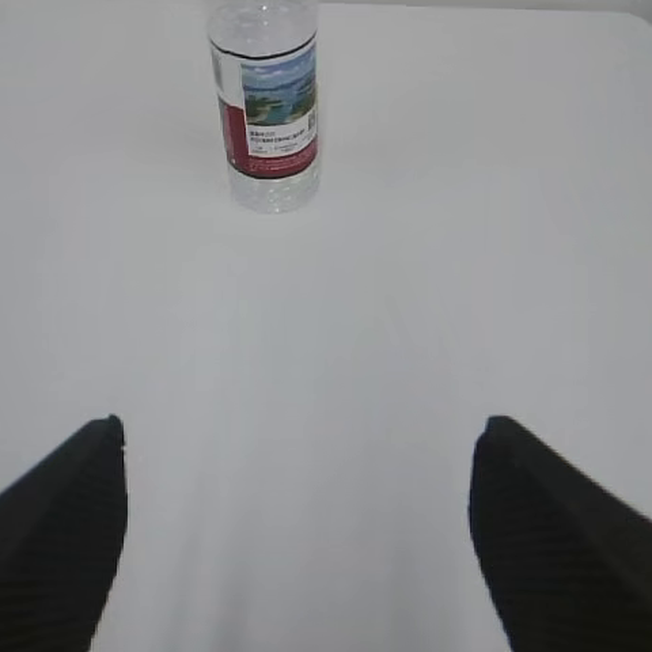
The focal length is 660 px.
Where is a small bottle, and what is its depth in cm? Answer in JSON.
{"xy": [262, 40], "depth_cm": 35.6}
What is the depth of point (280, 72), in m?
0.370
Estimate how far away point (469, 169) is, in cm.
48.8
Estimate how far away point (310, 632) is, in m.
0.304
